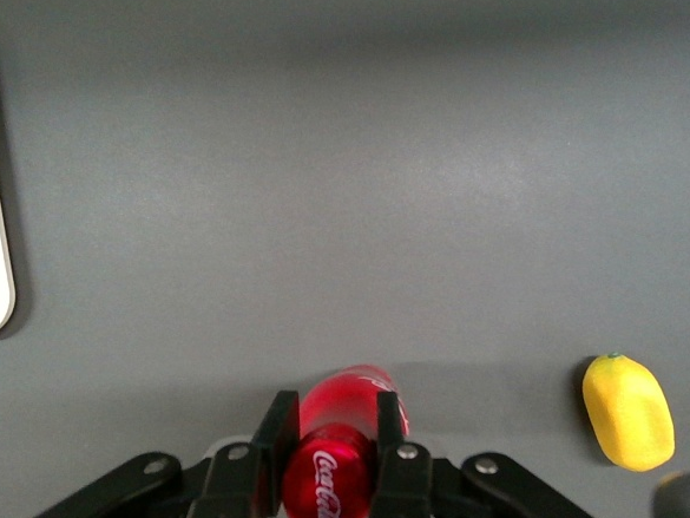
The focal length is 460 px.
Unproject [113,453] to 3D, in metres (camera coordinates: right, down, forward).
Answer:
(-0.183, 0.155, 0.362)

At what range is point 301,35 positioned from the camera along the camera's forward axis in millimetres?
357

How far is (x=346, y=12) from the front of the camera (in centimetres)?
35.5

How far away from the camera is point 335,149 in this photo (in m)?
0.354

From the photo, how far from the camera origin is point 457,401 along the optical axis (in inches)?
13.59

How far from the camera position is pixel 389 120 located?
0.352 m

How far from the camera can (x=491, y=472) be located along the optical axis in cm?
9.7

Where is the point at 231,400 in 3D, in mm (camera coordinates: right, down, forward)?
(-88, 111, 357)

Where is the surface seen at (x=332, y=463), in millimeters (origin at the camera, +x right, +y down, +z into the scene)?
(-3, 55, 121)

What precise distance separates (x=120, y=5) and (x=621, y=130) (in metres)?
0.406

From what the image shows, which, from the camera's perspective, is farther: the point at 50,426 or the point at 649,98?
the point at 50,426

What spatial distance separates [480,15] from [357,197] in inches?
6.72

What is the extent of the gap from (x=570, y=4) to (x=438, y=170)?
0.165 meters

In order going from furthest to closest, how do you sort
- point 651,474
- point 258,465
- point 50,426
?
point 50,426 > point 651,474 > point 258,465

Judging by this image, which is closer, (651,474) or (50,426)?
(651,474)

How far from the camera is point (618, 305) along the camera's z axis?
0.338 m

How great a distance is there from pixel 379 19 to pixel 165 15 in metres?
0.170

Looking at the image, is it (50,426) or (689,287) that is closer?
(689,287)

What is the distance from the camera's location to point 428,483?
9.5 cm

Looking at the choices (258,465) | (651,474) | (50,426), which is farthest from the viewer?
(50,426)

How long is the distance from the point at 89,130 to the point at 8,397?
0.223m

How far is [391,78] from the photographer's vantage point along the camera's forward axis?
35.2 centimetres

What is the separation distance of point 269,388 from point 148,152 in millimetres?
210
